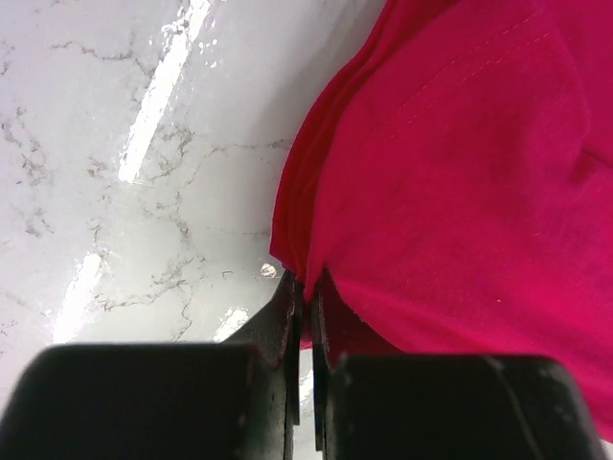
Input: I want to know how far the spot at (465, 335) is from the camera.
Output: 17.0 cm.
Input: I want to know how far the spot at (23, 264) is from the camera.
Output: 13.6 cm.
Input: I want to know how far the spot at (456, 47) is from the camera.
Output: 11.5 cm.
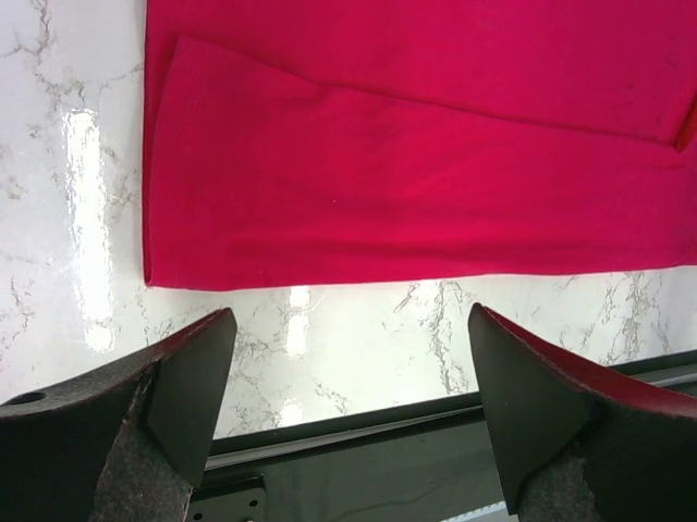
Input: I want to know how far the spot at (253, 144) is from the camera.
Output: 25.2 cm.
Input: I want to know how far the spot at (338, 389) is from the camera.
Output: 33.8 cm.
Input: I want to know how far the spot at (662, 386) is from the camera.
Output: 53.0 cm.
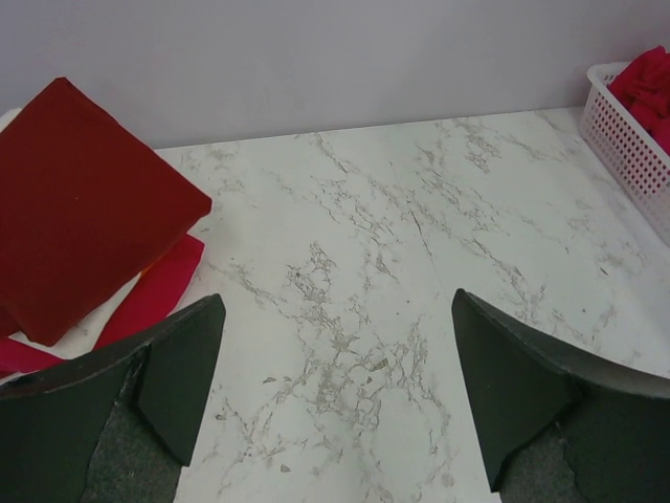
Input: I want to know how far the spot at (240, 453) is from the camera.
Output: 41.4 cm.
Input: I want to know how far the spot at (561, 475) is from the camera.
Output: 7.7 cm.
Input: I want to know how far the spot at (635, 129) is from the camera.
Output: 59.5 cm.
